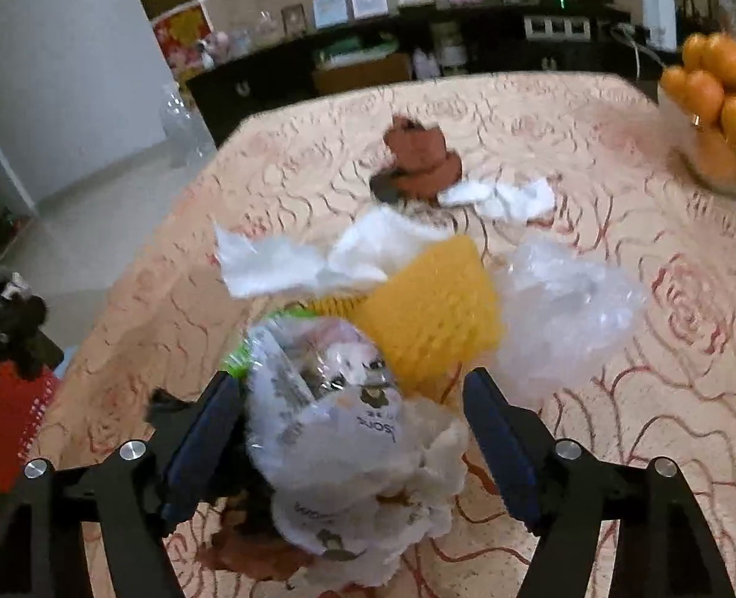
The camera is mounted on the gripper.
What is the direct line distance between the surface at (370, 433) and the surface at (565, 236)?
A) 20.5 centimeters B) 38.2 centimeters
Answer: A
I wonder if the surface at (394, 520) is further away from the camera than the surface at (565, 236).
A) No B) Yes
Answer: A
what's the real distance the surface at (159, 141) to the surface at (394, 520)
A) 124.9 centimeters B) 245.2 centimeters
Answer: B
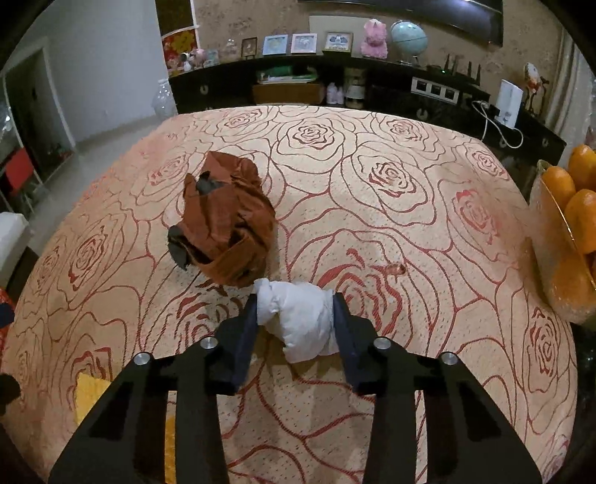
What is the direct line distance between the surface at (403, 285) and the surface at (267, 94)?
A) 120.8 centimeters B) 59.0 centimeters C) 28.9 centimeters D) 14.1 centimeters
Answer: A
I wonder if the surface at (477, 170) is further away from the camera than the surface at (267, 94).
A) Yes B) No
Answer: B
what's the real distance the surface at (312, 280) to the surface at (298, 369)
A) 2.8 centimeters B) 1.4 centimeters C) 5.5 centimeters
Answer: C
